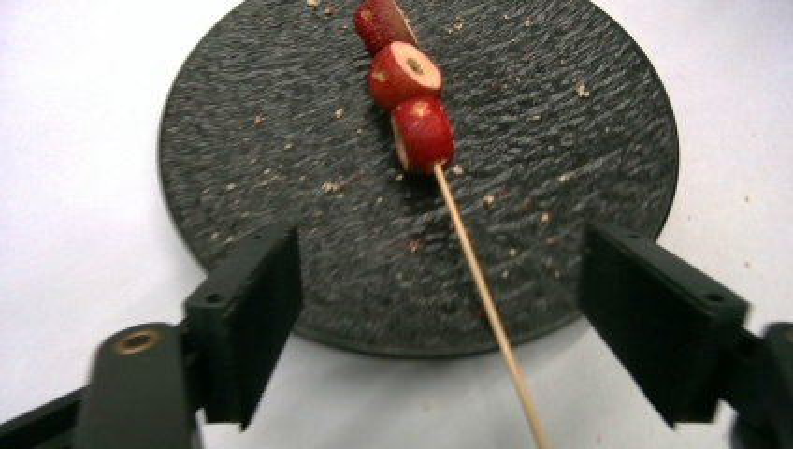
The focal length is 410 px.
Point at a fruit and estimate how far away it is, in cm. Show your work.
Position in the image: (419, 120)
Endpoints: (415, 97), (430, 173)
Size in the image = √((430 - 415)² + (173 - 97)²) = 77 px
Physical size ≈ 3.0 cm
Distance from the camera = focal length × physical size / size in the image = 410 × 3.0 / 77 = 16.0 cm
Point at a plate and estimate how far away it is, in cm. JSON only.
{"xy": [275, 141], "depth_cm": 17.0}
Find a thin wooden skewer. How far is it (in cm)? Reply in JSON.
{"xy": [535, 425], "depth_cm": 13.3}
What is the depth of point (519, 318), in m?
0.13
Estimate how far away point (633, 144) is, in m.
0.16
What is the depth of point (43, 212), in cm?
17.1
